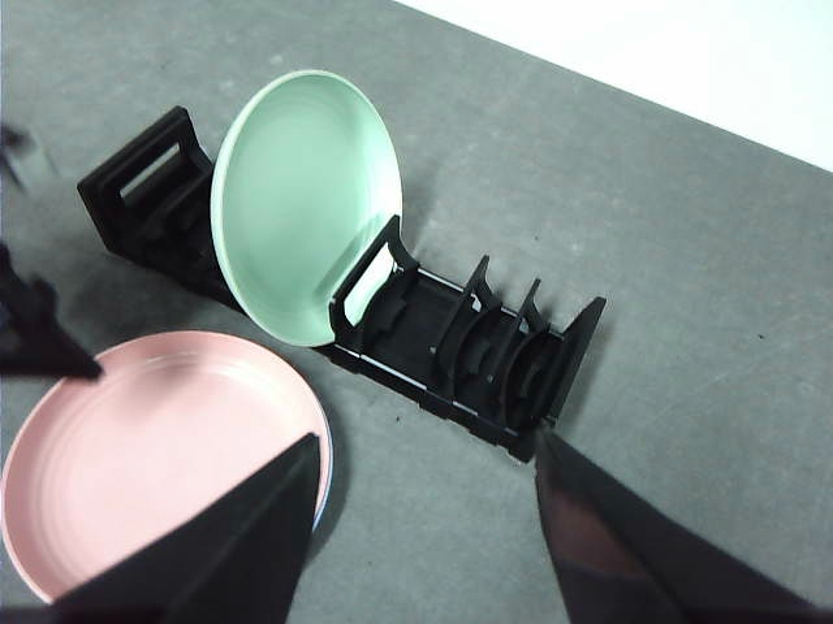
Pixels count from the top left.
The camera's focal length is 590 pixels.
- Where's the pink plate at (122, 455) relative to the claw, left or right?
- left
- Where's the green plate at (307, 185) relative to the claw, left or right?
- left
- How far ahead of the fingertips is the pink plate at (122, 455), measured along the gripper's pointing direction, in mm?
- 246 mm
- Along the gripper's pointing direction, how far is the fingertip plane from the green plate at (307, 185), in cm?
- 35.1 cm
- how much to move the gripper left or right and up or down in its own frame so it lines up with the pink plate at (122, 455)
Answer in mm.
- 214 mm left and 174 mm down
